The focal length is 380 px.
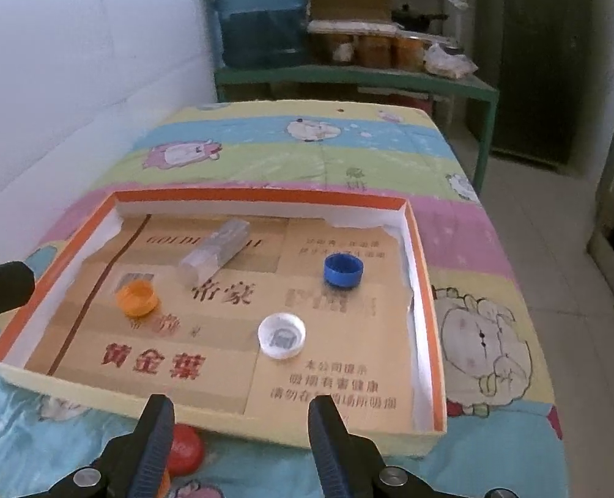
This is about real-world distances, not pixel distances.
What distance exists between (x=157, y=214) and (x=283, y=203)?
0.14m

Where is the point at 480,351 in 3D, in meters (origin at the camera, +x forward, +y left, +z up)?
(0.246, -0.129, -0.068)

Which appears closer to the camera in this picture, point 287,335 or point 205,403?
point 205,403

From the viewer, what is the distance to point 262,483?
0.17 m

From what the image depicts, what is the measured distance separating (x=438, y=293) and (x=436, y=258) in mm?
45

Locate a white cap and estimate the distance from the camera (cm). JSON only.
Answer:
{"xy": [281, 335], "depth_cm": 24.1}

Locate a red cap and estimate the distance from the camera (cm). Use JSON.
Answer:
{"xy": [186, 450], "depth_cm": 17.3}

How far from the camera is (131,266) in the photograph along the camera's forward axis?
30.2 centimetres

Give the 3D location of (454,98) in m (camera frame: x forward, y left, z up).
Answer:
(2.078, -0.930, 0.941)

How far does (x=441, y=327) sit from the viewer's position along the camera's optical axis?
0.27 metres

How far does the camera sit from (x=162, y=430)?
0.09 meters

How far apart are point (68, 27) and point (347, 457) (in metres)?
0.57

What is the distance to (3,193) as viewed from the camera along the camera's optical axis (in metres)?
0.30

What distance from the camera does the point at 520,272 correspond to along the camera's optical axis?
3.772 feet

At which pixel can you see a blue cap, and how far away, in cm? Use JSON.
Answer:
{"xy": [342, 270], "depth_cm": 29.9}

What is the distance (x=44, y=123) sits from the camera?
0.36 meters

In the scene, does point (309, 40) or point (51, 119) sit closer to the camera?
point (51, 119)

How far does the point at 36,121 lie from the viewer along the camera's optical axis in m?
0.35

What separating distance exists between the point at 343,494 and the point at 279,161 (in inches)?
17.56

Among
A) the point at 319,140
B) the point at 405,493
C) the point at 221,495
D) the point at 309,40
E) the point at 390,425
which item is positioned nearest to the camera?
the point at 405,493
